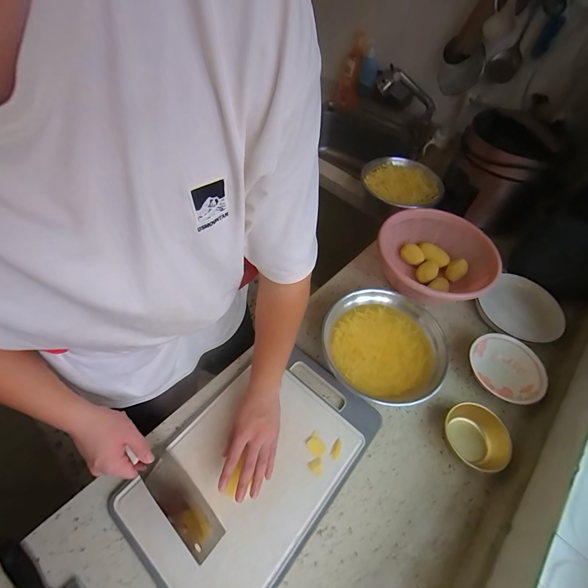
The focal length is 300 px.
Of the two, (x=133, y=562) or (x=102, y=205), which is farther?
(x=133, y=562)

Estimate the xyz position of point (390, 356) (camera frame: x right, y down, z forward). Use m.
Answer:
(0.205, 0.132, 0.643)

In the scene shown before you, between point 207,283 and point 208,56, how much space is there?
0.217m

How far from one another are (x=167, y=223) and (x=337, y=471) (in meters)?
0.512

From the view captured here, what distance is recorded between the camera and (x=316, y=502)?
515 mm

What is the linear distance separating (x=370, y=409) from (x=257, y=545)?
0.296 meters

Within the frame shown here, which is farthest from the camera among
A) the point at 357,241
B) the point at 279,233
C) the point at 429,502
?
the point at 357,241

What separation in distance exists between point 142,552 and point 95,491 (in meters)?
0.130

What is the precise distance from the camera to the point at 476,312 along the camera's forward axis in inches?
29.93

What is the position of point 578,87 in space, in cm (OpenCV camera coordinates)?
(74.1, -53.9, 79.1)

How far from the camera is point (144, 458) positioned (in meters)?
0.475

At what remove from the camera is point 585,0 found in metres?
0.734

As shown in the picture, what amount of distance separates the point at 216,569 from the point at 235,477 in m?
0.126

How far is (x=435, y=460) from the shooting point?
575mm

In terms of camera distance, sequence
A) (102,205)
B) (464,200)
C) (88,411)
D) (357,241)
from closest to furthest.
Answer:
(102,205) < (88,411) < (464,200) < (357,241)

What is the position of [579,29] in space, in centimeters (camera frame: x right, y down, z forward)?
(71.2, -66.0, 75.8)

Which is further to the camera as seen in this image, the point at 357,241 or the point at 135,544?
the point at 357,241

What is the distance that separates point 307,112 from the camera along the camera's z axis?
0.837 feet

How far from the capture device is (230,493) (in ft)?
1.592

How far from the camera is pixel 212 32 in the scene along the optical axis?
0.185m

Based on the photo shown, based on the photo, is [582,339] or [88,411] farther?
[582,339]

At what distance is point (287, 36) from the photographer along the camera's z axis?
205 mm

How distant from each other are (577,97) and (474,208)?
0.368 meters
